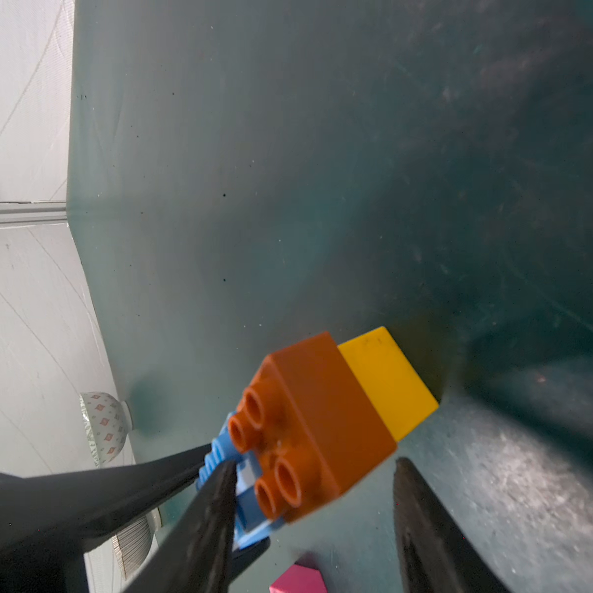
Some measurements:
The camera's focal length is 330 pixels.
| claw alignment to the orange brick at (x=317, y=426) | 0 in right, 1 in up |
